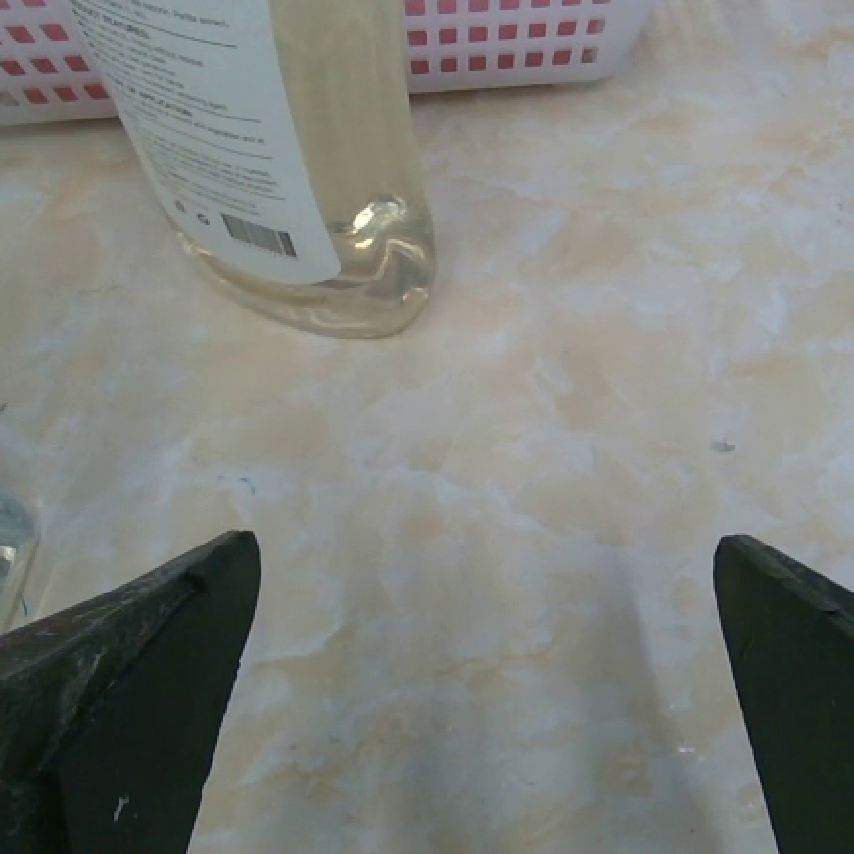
fingers to the white bottle at [255, 83] how far
Options: 0.247m | 0.113m
0.113m
